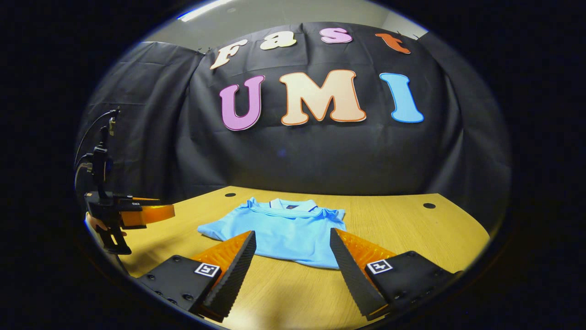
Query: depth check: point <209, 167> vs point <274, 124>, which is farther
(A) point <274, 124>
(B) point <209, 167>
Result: (B)
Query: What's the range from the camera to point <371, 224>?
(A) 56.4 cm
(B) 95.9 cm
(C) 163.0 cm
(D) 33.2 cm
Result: (D)
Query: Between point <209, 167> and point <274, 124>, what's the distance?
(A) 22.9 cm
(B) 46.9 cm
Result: (B)
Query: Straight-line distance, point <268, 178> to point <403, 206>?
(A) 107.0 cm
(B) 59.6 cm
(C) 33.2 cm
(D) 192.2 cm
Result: (B)
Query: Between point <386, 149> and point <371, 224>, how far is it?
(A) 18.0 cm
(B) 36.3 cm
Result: (B)
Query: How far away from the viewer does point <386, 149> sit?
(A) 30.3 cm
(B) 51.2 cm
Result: (B)
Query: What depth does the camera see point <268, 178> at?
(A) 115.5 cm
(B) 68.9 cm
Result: (B)
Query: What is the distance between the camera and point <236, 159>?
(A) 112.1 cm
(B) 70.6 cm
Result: (B)
